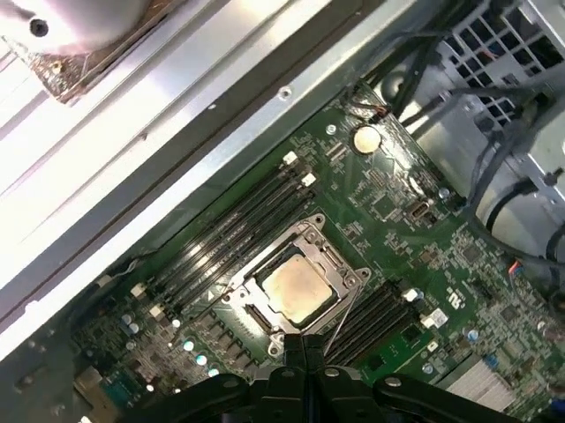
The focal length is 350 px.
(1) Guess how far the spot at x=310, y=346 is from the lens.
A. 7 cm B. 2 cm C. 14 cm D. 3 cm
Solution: C
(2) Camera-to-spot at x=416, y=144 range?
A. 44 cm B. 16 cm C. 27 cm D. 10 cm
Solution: C
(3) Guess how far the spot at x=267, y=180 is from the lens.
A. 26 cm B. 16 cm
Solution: A
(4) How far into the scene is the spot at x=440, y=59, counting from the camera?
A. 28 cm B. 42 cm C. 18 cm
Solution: A
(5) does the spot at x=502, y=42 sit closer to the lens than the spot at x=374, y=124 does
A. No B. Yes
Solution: B
